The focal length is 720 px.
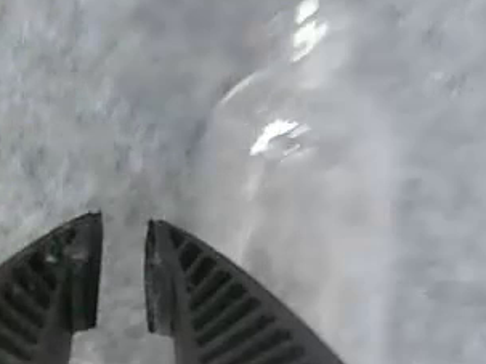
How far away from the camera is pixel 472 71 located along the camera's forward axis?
205mm

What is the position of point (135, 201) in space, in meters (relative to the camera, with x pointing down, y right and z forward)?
(0.004, -0.024, 0.162)

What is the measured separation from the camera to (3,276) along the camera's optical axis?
108 mm

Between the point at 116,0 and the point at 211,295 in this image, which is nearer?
the point at 211,295

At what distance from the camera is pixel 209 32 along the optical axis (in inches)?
6.74

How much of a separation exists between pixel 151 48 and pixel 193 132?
0.072ft

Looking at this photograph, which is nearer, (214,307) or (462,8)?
(214,307)

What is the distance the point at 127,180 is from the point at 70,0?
43 millimetres

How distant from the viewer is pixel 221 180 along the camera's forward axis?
17.2cm

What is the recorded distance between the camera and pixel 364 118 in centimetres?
19.0

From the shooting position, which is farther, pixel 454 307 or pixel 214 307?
pixel 454 307

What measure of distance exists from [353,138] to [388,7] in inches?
1.48

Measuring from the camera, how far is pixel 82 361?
0.513 ft

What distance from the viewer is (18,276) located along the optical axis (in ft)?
0.363

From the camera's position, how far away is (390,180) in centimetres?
19.2

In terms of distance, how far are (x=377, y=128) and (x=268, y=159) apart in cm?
3.3

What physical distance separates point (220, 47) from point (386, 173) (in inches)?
2.18

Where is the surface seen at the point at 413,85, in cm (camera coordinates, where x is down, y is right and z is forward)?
(-2.6, 4.5, 19.7)

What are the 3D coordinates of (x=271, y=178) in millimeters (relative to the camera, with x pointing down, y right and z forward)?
(-1, 7, 177)

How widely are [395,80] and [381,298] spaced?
0.057 metres

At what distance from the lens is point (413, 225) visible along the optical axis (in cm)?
19.5
